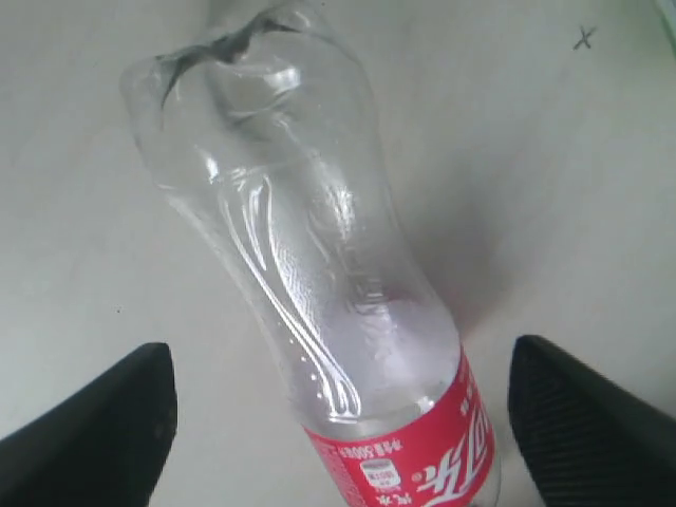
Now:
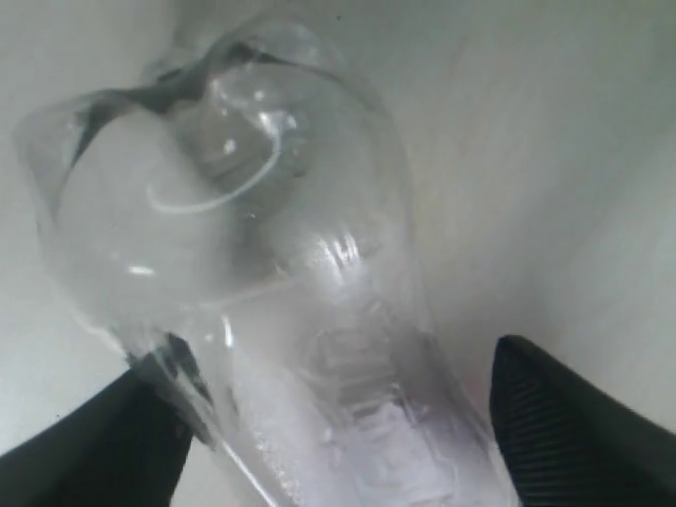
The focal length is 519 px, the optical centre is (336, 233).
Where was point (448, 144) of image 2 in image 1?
[403, 98]
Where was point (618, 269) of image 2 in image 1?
[535, 194]
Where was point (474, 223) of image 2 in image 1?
[425, 158]
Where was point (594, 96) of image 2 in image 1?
[507, 61]
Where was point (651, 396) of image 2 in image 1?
[569, 298]
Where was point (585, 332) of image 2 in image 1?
[513, 244]
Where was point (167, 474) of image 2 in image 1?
on the gripper
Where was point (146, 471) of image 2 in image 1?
on the gripper
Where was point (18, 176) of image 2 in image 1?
[95, 124]
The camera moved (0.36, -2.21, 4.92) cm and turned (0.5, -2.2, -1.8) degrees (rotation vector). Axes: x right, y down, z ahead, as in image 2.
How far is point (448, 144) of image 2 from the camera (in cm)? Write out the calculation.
In image 1: (403, 98)
Lens distortion: small
Without the rotation = (403, 98) rotated by (-0.5, 2.2, 1.8) degrees = (427, 105)
Parallax in y = 105 - 144 = -39 px
Pixels from centre = 105 - 233 = -128 px
Depth = (focal length * move down - pixels from centre * move ahead) / parallax = (519 * (-2.21) - (-128) * 4.92) / (-39) = (-1146.99 - (-629.76)) / (-39) = -517.23 / (-39) = 13.3 cm
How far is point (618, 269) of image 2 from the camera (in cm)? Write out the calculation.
In image 1: (535, 194)
Lens distortion: small
Without the rotation = (535, 194) rotated by (-0.5, 2.2, 1.8) degrees = (559, 205)
Parallax in y = 205 - 269 = -64 px
Pixels from centre = 205 - 233 = -28 px
Depth = (focal length * move down - pixels from centre * move ahead) / parallax = (519 * (-2.21) - (-28) * 4.92) / (-64) = (-1146.99 - (-137.76)) / (-64) = -1009.23 / (-64) = 15.8 cm
